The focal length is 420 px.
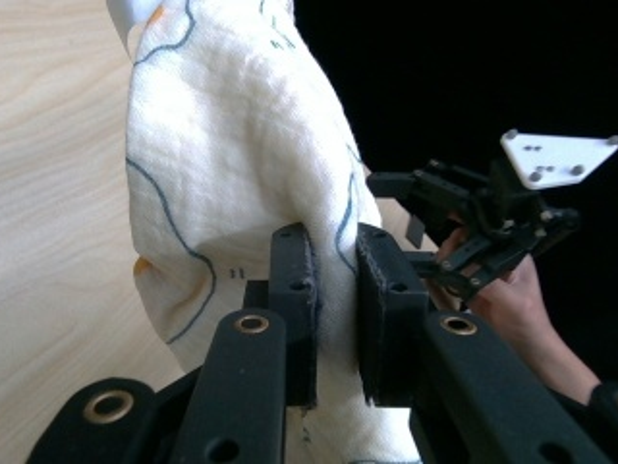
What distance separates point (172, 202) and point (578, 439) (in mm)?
81

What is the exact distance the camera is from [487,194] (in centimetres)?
33.5

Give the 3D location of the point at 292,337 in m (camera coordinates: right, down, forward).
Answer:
(-0.003, 0.018, 0.073)

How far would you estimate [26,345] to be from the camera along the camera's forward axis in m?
0.178

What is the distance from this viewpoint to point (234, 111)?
0.307 feet

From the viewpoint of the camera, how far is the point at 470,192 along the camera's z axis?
347mm

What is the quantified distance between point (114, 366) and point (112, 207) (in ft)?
0.305

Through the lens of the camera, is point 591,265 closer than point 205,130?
No

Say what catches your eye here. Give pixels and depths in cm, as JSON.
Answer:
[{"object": "cloth", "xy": [230, 165], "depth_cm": 9.4}]

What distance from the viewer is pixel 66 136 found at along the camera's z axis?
245 millimetres

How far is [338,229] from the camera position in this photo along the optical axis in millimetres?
92

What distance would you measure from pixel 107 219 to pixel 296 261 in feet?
0.627

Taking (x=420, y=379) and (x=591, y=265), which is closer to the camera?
(x=420, y=379)

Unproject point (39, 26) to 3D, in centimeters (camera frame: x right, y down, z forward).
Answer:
(-18.3, -14.0, 27.3)

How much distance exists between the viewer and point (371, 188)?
1.174ft

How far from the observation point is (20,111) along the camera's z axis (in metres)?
0.232

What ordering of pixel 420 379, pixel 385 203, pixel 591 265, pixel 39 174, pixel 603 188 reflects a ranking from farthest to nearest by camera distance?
pixel 591 265 → pixel 603 188 → pixel 385 203 → pixel 39 174 → pixel 420 379
